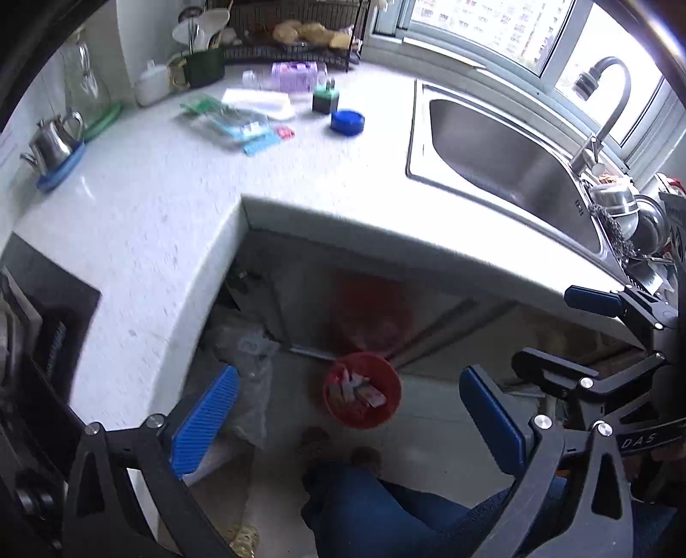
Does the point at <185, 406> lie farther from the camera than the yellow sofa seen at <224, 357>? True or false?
Yellow sofa not found.

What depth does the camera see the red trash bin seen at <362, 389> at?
~32.5 in.

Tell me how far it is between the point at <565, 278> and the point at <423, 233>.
~8.3 in.

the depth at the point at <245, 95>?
~11.9 in.

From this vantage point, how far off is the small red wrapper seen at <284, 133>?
~12.2 in.

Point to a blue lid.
<347, 122>

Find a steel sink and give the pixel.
<506, 171>

